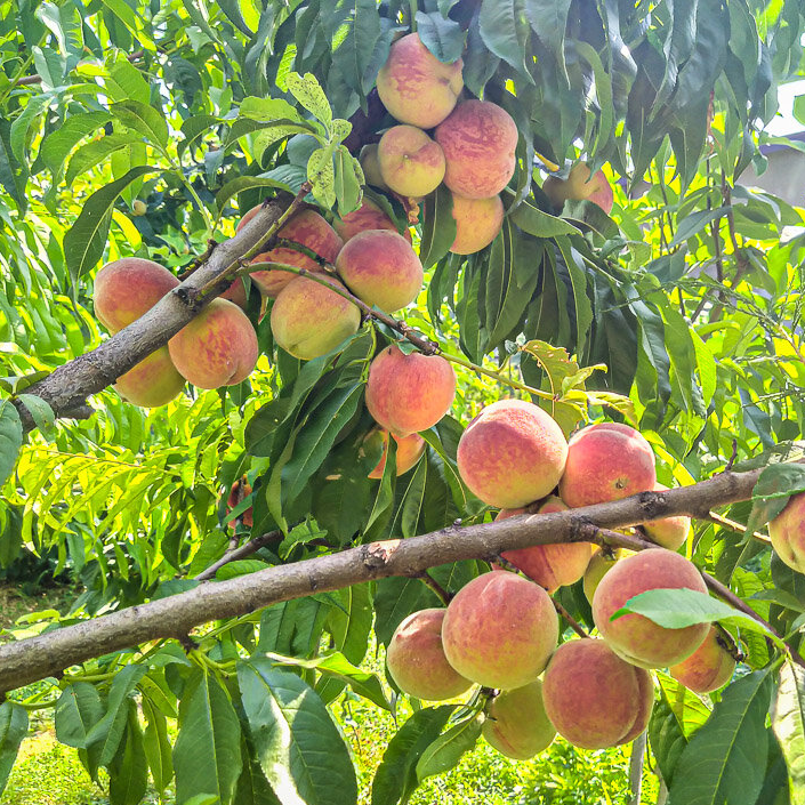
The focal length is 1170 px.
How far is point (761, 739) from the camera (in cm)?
60.4
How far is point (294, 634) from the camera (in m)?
0.916
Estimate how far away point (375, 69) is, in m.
0.910
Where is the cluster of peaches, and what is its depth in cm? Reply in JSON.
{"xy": [528, 613], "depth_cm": 73.9}
